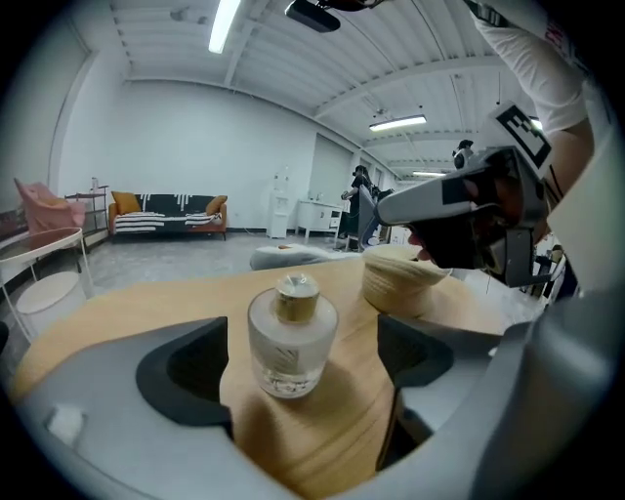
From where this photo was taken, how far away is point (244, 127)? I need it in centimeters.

215 cm.

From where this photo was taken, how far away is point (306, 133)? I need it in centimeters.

290 cm.

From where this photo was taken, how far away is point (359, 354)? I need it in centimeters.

15 cm.

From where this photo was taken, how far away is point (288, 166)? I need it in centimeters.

293 cm.

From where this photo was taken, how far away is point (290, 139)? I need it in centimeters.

274 cm.

